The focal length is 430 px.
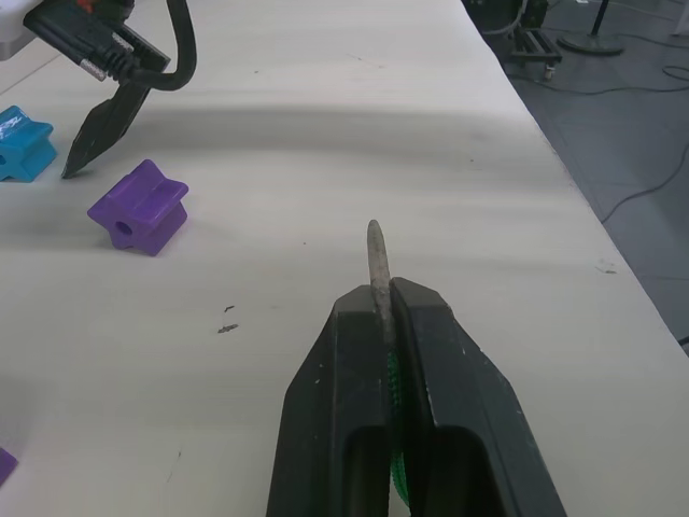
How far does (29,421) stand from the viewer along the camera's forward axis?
0.440 feet

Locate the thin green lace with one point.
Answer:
(393, 377)

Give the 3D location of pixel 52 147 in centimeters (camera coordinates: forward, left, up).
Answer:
(24.7, 17.3, 6.5)

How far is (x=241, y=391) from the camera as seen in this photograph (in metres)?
0.140

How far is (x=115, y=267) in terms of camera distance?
0.184 meters

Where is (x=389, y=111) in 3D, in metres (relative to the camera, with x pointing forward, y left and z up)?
(0.292, -0.031, 0.100)

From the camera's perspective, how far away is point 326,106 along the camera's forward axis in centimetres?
29.9

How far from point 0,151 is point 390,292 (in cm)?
24.0

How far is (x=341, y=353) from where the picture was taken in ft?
0.227

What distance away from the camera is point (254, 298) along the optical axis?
0.170 m

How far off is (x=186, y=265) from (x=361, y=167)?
110 millimetres

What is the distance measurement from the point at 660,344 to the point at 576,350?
0.104 ft

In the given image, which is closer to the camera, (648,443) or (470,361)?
(470,361)

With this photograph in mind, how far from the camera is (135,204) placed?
7.13 inches

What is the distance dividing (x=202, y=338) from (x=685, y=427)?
0.161 meters

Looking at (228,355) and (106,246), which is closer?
(228,355)

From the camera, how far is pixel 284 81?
0.332 m

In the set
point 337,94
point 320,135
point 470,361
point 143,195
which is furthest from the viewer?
point 337,94
